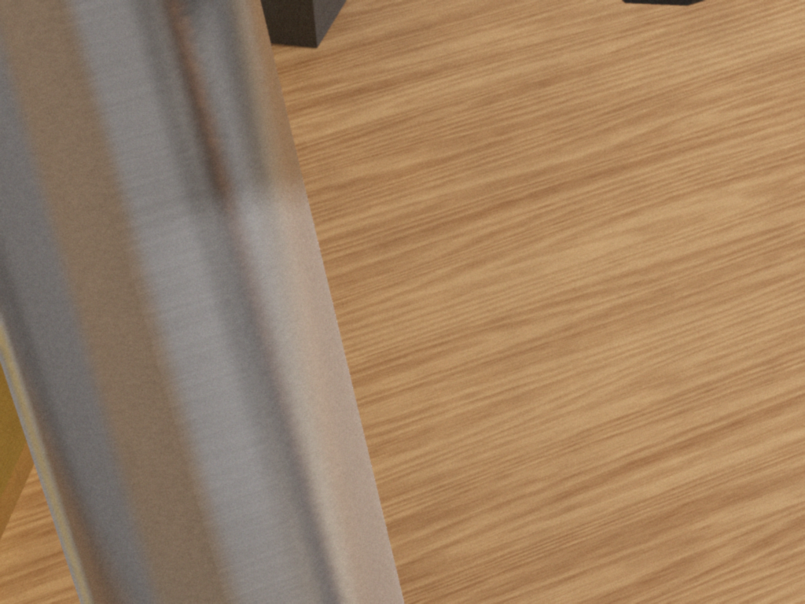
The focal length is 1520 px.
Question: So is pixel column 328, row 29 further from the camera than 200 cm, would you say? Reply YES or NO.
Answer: NO

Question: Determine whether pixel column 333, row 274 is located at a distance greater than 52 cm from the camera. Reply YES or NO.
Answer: YES

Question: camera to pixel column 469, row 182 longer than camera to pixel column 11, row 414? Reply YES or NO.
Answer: YES

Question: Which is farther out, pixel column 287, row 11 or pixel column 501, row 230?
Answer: pixel column 287, row 11

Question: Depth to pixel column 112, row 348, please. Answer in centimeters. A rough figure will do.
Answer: 27 cm

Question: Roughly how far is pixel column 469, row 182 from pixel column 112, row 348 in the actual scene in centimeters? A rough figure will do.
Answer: 51 cm

